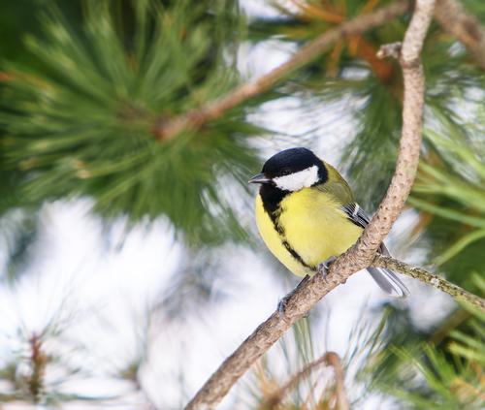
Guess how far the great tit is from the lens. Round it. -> roughly 69 centimeters
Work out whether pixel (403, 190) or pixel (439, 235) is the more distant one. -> pixel (439, 235)
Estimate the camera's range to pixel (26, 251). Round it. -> roughly 81 centimeters
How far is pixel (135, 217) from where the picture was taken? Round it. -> roughly 69 centimeters
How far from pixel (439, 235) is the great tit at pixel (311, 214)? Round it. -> roughly 9 centimeters
